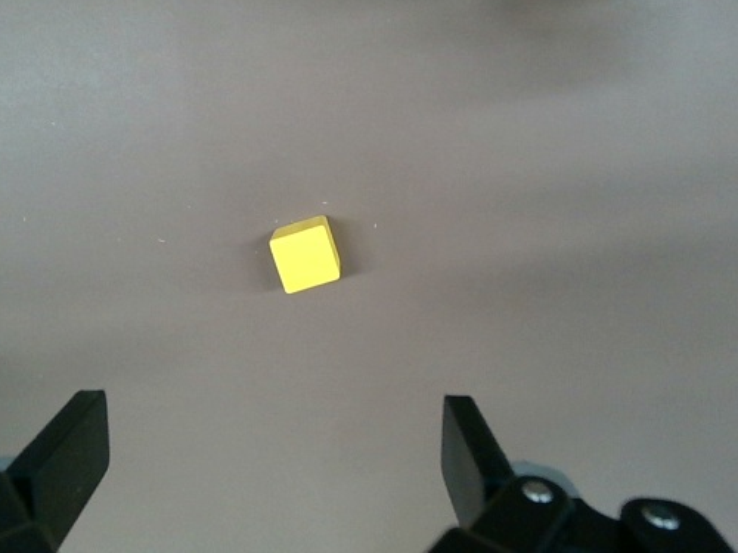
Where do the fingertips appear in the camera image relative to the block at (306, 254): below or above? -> below
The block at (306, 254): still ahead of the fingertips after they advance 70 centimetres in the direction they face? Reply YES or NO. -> NO
